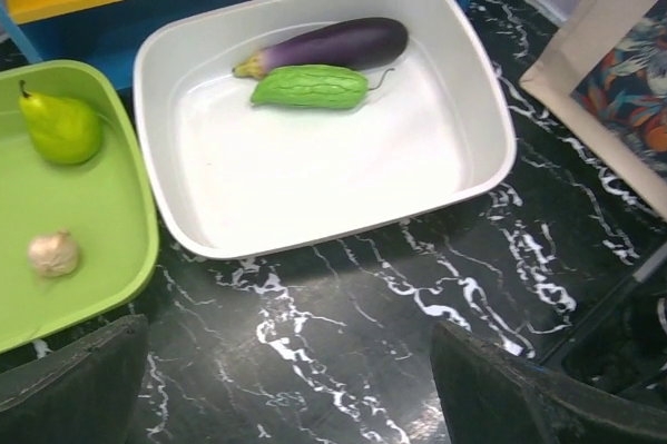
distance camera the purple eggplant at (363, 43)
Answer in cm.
Approximately 55.0 cm.
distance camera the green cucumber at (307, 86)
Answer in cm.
Approximately 53.3 cm.
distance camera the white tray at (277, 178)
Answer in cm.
Approximately 54.3 cm.
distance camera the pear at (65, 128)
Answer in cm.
Approximately 49.4 cm.
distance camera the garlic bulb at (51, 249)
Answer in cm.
Approximately 47.6 cm.
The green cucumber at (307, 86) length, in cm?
Approximately 13.0 cm.
